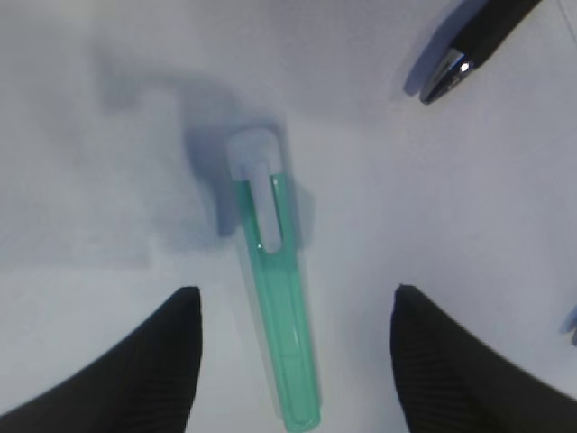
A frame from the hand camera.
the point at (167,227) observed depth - 14.1 cm
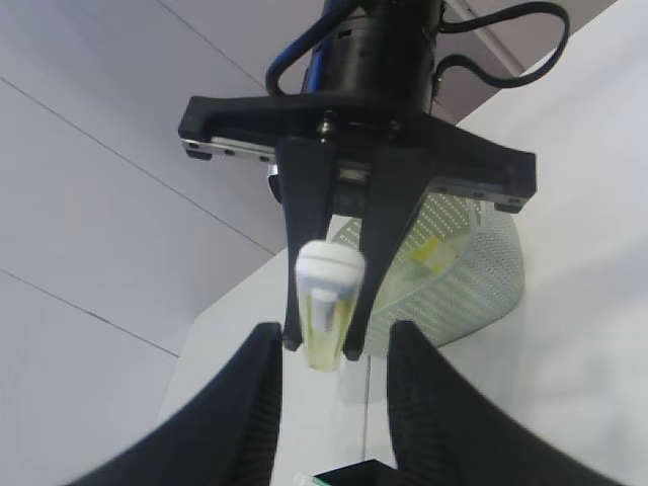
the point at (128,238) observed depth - 107.1 cm
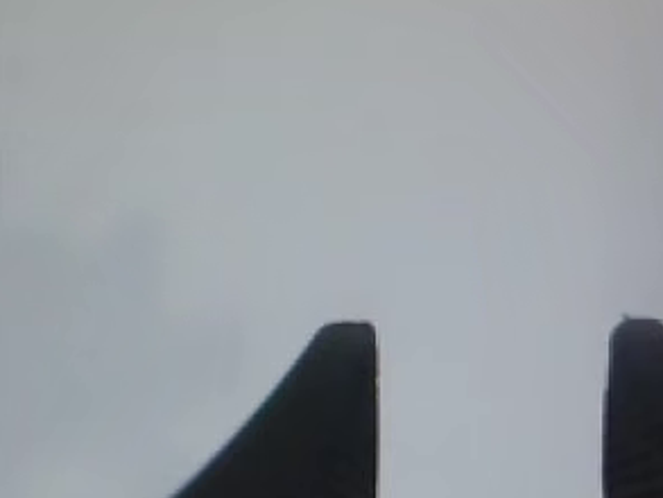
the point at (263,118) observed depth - 49.4 cm
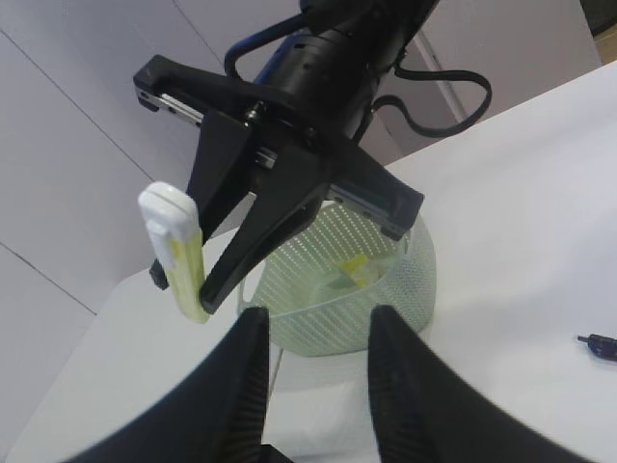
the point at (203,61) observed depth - 156.2 cm
